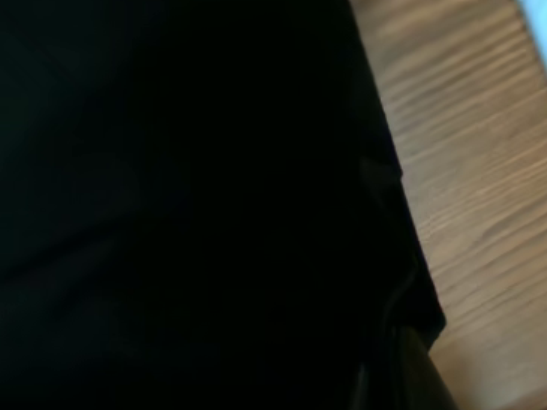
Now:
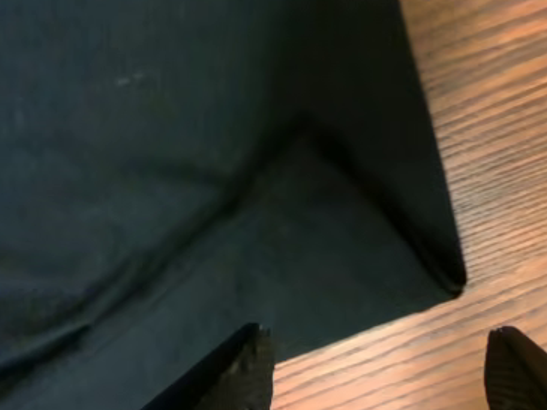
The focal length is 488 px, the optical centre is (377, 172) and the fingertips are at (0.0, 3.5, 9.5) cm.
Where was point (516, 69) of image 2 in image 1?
[409, 59]
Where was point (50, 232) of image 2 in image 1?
out of view
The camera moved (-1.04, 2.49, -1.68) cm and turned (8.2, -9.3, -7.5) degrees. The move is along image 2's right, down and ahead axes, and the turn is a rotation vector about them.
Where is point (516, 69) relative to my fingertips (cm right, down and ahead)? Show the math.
In image 1: (409, 59)
Lens distortion: small
Corrected for the turn = (409, 59) rotated by (-8.2, 9.3, 7.5) degrees = (499, 139)
Disparity in y = 139 - 69 = 70 px
Pixels from centre = 139 - 172 = -33 px
Depth = (focal length * move down - pixels from centre * move ahead) / disparity = (488 * 2.49 - (-33) * (-1.68)) / 70 = (1215.12 - 55.44) / 70 = 1159.68 / 70 = 16.6 cm
Right of the camera = (x - centre x) * depth / focal length = (516 - 377) * 16.6 / 488 = 4.7 cm
Down from the camera = (y - centre y) * depth / focal length = (69 - 172) * 16.6 / 488 = -3.5 cm
From the fingertips = (right, down, depth) - fingertips = (4.7, -3.5, 16.6) - (0.0, 3.5, 9.5) = (4.7, -7.0, 7.1) cm
Is that point where the fingertips would close? no
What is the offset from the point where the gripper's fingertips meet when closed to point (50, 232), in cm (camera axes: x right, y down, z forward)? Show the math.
In image 1: out of view, so can't triangulate
Depth ~ 18.1 cm
Right of the camera ~ -12.3 cm
Down from the camera ~ 2.2 cm
From the fingertips = (right, down, depth) - fingertips = (-12.3, 2.2, 18.1) - (0.0, 3.5, 9.5) = (-12.3, -1.3, 8.6) cm
Is that point where the fingertips would close? no
